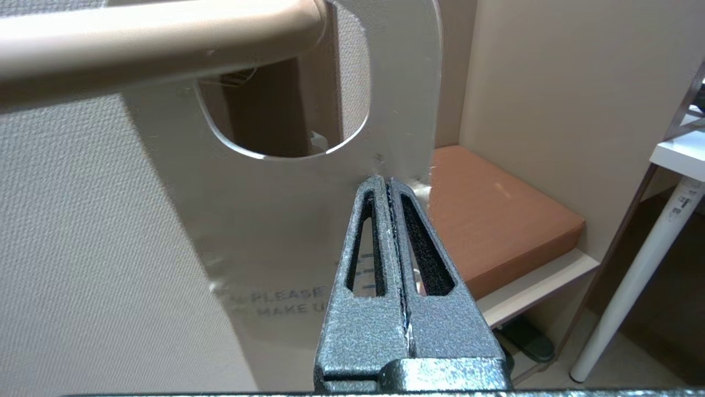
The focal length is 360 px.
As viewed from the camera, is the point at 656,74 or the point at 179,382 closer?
the point at 179,382

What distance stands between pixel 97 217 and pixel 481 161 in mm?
953

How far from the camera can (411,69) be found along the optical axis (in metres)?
0.10

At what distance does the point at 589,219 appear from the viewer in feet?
2.54

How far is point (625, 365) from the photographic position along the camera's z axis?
99.8 cm

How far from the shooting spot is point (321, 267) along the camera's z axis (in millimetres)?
142

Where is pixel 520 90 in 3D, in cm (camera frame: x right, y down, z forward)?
(39.4, -26.7, 82.8)

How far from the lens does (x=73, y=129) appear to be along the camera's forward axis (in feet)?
0.46

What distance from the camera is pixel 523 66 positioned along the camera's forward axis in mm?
800

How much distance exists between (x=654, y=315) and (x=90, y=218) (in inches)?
58.62

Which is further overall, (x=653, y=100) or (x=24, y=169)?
(x=653, y=100)

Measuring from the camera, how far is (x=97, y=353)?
0.19 meters

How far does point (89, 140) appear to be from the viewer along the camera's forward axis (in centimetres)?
14.5

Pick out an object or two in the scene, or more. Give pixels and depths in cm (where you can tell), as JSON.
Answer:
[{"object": "door handle", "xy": [153, 38]}, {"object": "sign", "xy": [265, 220], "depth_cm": 12.4}]

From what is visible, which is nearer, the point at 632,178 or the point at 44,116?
the point at 44,116

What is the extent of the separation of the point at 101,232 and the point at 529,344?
3.498 ft

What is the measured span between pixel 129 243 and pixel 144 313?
0.153 feet

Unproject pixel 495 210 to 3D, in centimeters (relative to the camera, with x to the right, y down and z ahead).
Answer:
(32.0, 1.4, 79.5)
